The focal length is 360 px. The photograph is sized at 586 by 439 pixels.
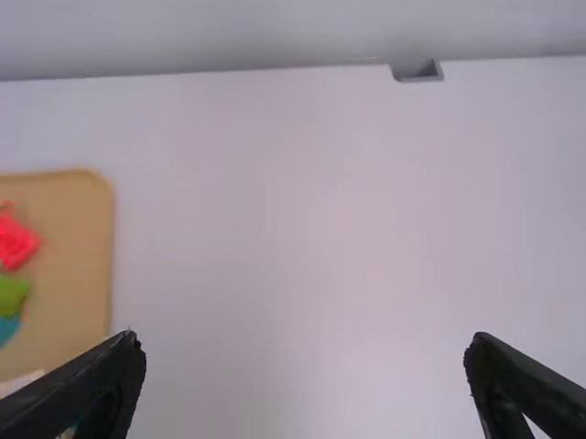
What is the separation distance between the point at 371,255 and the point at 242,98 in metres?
0.225

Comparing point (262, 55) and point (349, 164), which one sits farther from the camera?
point (262, 55)

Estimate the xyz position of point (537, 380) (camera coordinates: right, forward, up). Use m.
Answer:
(0.045, 0.067, -0.030)

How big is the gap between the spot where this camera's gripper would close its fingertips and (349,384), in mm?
229

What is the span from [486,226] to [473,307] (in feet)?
0.288

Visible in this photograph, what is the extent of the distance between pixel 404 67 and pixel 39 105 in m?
0.423

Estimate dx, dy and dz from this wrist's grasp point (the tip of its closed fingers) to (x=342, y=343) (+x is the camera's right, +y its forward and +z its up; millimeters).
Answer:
(36, 214, -70)

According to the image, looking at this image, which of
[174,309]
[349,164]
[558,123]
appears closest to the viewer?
[174,309]

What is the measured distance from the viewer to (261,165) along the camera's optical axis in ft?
1.214

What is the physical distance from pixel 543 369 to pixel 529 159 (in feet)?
1.334

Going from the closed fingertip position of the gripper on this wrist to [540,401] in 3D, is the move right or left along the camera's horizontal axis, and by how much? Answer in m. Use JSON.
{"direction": "right", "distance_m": 0.044}

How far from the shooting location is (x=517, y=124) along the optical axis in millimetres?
421

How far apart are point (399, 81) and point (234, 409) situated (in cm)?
39.3

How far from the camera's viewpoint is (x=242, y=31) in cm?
40.0

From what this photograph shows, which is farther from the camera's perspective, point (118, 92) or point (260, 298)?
point (118, 92)

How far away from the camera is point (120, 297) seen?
1.009 ft

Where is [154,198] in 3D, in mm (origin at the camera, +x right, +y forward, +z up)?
(-142, 346, 24)

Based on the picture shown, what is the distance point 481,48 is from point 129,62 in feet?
1.459

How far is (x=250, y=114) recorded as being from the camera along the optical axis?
1.292 ft

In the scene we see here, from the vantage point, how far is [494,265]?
0.349m

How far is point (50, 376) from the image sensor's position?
6.7 cm

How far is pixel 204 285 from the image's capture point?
318 millimetres

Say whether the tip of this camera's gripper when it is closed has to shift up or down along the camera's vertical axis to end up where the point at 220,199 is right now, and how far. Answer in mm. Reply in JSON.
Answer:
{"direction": "up", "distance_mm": 57}

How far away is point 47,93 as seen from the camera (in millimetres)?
382

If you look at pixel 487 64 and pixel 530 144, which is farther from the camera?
pixel 487 64

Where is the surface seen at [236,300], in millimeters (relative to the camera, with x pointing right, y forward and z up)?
(-57, 315, -68)

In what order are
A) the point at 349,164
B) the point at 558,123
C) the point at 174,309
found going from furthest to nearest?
the point at 558,123, the point at 349,164, the point at 174,309
